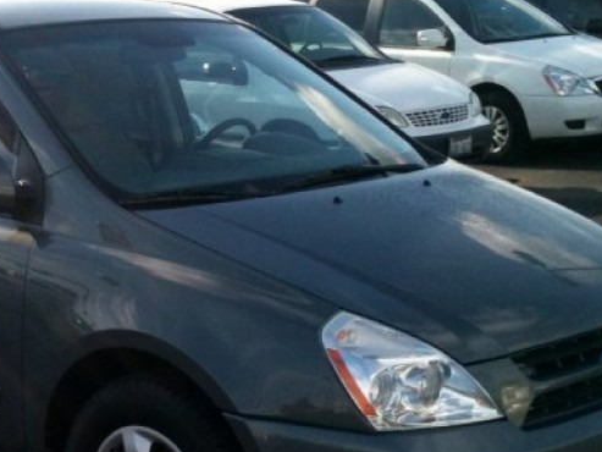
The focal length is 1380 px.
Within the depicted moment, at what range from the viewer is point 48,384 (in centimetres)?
402

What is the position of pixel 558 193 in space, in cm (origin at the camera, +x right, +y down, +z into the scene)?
(205, -25, 1127)

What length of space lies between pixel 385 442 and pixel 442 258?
688 millimetres

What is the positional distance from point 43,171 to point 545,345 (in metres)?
1.57

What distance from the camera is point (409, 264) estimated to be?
390 centimetres

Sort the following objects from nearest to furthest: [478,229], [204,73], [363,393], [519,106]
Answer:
1. [363,393]
2. [478,229]
3. [204,73]
4. [519,106]

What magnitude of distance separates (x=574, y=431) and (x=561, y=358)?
0.20 m

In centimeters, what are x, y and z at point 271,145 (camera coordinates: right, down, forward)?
(-10, -27, 472)

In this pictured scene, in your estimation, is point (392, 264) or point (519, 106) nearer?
point (392, 264)

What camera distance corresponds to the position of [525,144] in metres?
13.1

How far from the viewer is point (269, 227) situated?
13.1ft

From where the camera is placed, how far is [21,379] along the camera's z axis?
161 inches

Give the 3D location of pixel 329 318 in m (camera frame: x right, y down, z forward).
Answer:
(0.07, 0.24, 3.62)

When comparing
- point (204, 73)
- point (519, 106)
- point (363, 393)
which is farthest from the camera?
point (519, 106)

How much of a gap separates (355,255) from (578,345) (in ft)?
2.13

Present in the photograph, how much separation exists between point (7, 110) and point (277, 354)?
51.2 inches

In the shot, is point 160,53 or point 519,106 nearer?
point 160,53

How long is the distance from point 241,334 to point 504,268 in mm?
821

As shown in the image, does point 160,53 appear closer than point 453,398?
No

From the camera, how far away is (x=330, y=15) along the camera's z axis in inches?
482

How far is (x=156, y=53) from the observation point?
4.87m

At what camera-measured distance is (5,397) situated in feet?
13.6

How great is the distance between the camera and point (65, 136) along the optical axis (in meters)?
4.22
